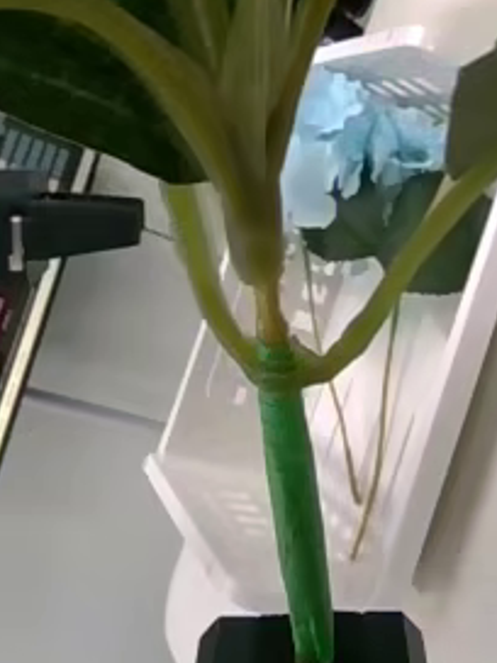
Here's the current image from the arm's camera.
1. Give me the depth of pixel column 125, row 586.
It's 99.8 in away.
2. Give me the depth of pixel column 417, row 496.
It's 23.3 in away.
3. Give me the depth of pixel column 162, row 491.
It's 29.7 in away.
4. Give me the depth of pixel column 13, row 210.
It's 20.8 in away.
